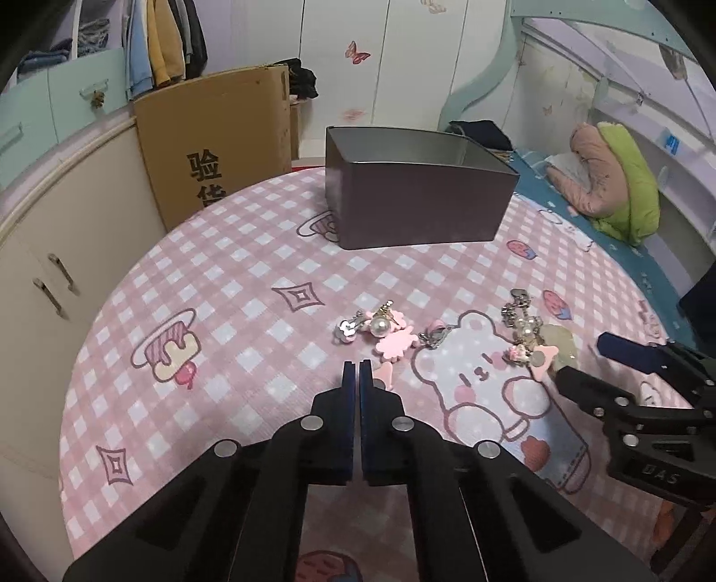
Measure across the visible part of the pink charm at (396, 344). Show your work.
Real size ≈ 2.1 cm
Edge pixels: (380, 355), (413, 334)
Size in pixels = √((413 - 380)² + (355 - 334)²) = 39 px
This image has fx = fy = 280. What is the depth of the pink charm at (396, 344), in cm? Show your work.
Distance = focal length × real size / size in pixels = 280 × 2.1 / 39 = 15.1 cm
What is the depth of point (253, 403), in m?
0.122
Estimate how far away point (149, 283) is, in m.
0.164
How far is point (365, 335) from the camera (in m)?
0.154
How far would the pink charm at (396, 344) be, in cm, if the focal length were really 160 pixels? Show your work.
Distance = focal length × real size / size in pixels = 160 × 2.1 / 39 = 8.6 cm
